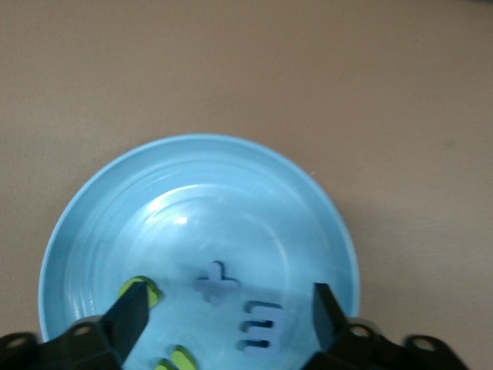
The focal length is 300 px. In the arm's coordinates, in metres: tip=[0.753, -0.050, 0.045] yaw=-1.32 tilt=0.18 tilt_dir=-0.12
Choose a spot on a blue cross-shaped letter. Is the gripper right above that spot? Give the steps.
Blue cross-shaped letter: at (214, 287)
Going straight down, the gripper lands at: (230, 283)
Gap right in the image ≈ -0.011 m
Gap up in the image ≈ -0.002 m
Image right, in the arm's axes = (cos(yaw), sin(yaw)) = (cos(-1.32), sin(-1.32)) = (0.248, -0.969)
Image up, in the arm's axes = (-sin(yaw), cos(yaw)) = (0.969, 0.248)
Move = gap right × image right + gap up × image up = -0.011 × (0.248, -0.969) + (-0.002) × (0.969, 0.248) = (-0.005, 0.010) m
New position = tip + move = (0.753, -0.050) + (-0.005, 0.010) = (0.748, -0.040) m
Distance to move = √((-0.005)² + 0.010²) = 0.011 m
Lined up (within 0.02 m)? 0.011 < 0.02, so yes
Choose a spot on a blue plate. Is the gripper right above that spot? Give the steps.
Blue plate: at (183, 203)
Going straight down, the gripper lands at: (230, 283)
Gap right in the image ≈ -0.031 m
Gap up in the image ≈ 0.055 m
Image right, in the arm's axes = (cos(yaw), sin(yaw)) = (cos(-1.32), sin(-1.32)) = (0.248, -0.969)
Image up, in the arm's axes = (-sin(yaw), cos(yaw)) = (0.969, 0.248)
Move = gap right × image right + gap up × image up = -0.031 × (0.248, -0.969) + 0.055 × (0.969, 0.248) = (0.046, 0.044) m
New position = tip + move = (0.753, -0.050) + (0.046, 0.044) = (0.799, -0.006) m
Distance to move = √(0.046² + 0.044²) = 0.064 m
Lined up (within 0.02 m)? 0.064 ≥ 0.02, so no
